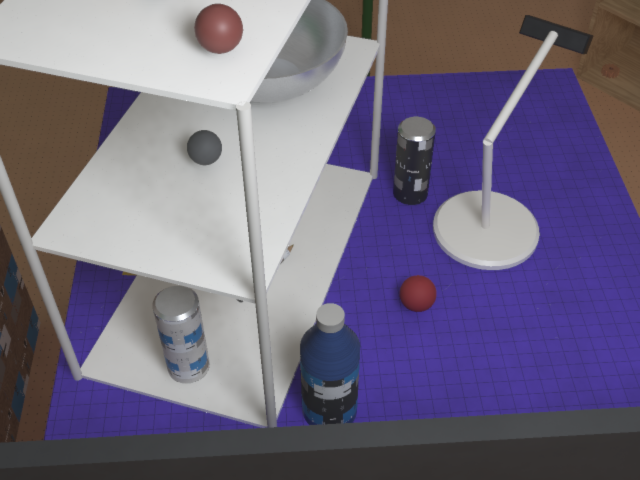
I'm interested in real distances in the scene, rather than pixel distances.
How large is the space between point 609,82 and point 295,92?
1.84 m

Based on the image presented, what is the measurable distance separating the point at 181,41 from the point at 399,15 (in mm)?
2249

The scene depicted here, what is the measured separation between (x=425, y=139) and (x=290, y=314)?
1.010ft

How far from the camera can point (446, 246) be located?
118.7 cm

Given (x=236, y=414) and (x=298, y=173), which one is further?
(x=236, y=414)

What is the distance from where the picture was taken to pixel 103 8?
2.441ft

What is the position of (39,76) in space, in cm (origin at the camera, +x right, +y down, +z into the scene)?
(-87.6, -51.0, 261.6)

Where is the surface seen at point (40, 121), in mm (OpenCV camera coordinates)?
(-822, -349, 2465)

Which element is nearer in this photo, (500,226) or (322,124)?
(322,124)

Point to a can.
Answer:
(181, 333)

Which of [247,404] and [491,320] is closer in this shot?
[247,404]

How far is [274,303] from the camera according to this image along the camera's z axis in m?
1.13

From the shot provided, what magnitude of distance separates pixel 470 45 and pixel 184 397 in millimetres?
1991

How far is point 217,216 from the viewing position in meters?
0.90

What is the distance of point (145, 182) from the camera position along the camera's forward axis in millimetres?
941

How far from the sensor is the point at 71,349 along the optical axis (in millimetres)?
1012

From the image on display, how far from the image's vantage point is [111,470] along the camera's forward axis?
0.58 m

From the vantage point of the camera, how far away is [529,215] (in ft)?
4.02
